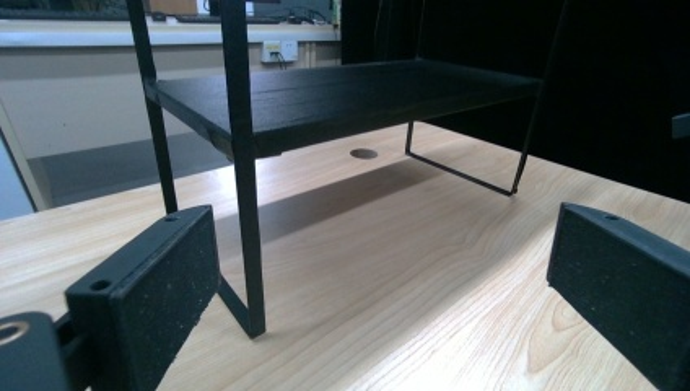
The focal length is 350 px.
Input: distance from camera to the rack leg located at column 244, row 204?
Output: 9.9 inches or so.
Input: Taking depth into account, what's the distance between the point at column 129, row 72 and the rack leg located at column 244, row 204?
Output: It's about 53.8 inches.
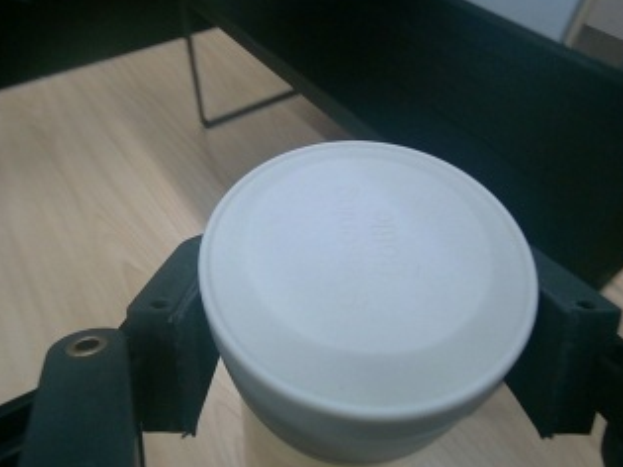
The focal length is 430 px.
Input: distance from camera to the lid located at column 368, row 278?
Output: 3.2 inches or so.
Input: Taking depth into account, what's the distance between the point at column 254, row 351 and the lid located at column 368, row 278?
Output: It's about 1.0 inches.
